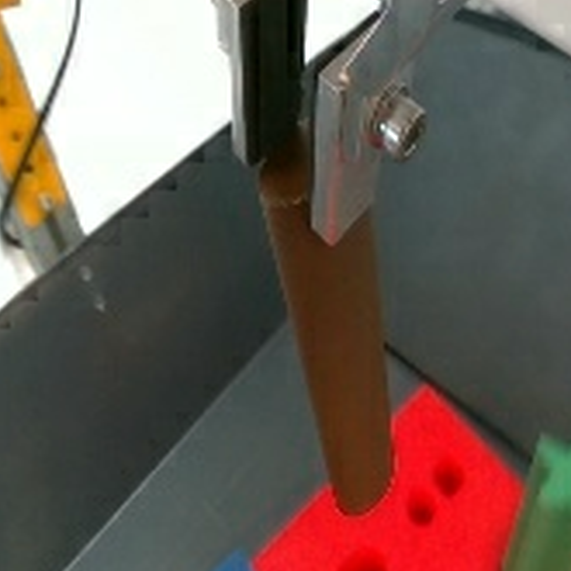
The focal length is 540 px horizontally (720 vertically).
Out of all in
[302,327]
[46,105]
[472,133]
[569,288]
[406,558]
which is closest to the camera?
[302,327]

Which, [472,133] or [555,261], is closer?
[555,261]

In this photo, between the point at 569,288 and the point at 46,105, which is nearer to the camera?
the point at 46,105

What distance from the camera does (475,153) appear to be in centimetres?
42.4

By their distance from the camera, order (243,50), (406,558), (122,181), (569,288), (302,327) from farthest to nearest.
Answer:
1. (122,181)
2. (569,288)
3. (406,558)
4. (302,327)
5. (243,50)

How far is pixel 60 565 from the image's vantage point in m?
0.389

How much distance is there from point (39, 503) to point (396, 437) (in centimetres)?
24.8

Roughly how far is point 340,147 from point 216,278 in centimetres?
32.6

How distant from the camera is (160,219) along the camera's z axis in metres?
0.394

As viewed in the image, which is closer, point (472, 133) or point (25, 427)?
point (25, 427)

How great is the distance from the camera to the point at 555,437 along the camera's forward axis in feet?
1.264

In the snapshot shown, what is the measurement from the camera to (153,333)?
409mm

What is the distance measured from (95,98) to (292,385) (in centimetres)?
24.0

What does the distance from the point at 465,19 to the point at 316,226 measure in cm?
35.2

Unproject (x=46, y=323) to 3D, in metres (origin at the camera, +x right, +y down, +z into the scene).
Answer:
(-0.158, 0.019, 0.354)

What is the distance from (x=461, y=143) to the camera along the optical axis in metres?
0.431

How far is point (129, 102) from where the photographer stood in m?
0.453

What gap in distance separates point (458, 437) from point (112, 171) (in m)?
0.315

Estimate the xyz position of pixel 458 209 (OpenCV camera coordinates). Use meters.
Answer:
(0.138, -0.046, 0.431)

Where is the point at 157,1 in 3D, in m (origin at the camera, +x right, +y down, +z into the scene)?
(-0.108, -0.180, 0.450)

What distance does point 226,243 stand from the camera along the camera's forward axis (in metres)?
0.437

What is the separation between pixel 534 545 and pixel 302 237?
174 mm

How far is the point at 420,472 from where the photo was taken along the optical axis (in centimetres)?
35.2
